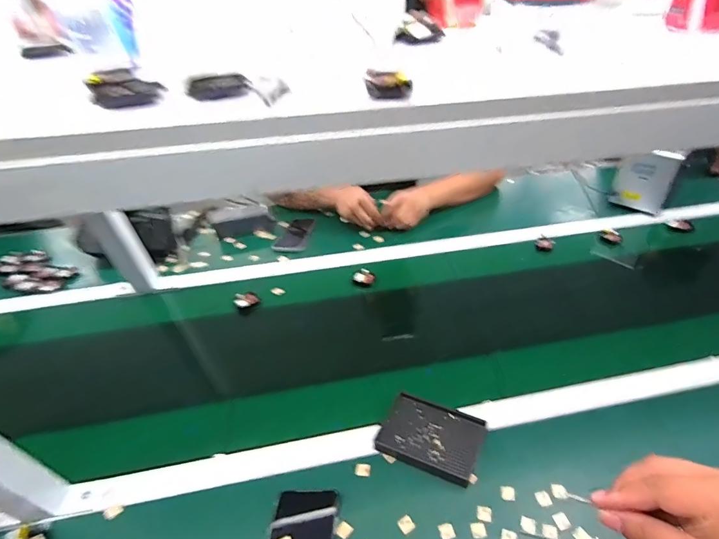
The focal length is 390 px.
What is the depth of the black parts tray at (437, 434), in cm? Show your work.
Endpoints: (382, 422), (477, 458)
True size ≈ 14.1 cm
Size in pixels = sqrt((477 - 382)^2 + (458 - 422)^2) = 102 px
Depth = focal length * true size / size in pixels = 390 * 14.1 / 102 = 53.9 cm
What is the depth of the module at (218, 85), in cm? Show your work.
Endpoints: (185, 89), (251, 84)
True size ≈ 5.1 cm
Size in pixels = sqrt((251 - 185)^2 + (89 - 84)^2) = 66 px
Depth = focal length * true size / size in pixels = 390 * 5.1 / 66 = 30.1 cm
